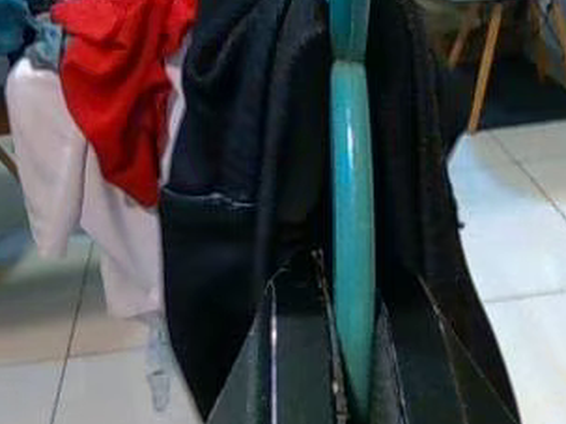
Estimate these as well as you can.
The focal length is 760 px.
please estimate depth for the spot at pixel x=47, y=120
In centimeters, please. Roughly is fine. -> 78
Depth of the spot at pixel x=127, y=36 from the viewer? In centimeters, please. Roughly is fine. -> 74
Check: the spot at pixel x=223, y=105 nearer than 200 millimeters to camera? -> Yes.
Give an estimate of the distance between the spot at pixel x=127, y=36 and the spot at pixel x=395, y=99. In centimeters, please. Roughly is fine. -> 68
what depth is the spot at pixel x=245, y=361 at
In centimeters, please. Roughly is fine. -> 8
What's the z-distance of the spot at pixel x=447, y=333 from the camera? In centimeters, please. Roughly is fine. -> 8
